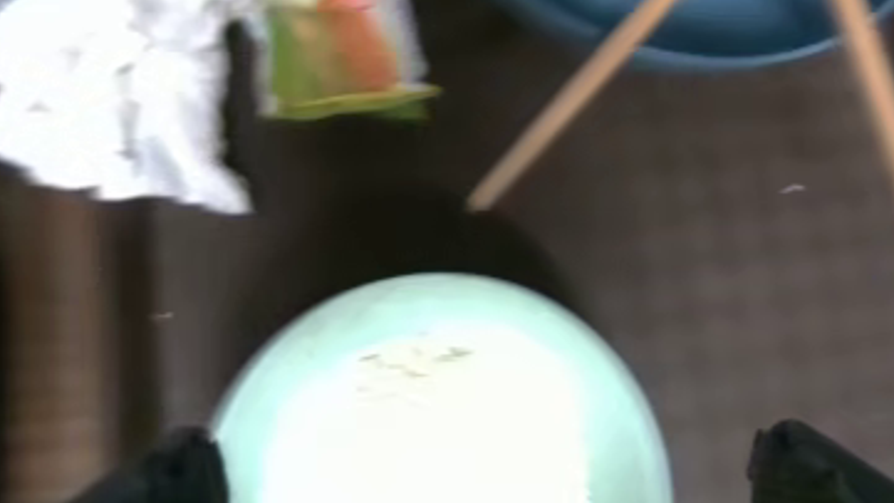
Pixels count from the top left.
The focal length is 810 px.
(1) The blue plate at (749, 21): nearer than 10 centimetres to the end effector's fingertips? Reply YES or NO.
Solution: NO
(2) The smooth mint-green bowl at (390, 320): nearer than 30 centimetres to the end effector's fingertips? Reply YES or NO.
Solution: YES
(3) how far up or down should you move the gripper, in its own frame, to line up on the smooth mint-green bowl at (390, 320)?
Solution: down by 6.8 centimetres
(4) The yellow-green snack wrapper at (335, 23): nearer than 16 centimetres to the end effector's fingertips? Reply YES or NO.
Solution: NO
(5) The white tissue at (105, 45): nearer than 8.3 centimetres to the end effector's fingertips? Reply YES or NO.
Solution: NO
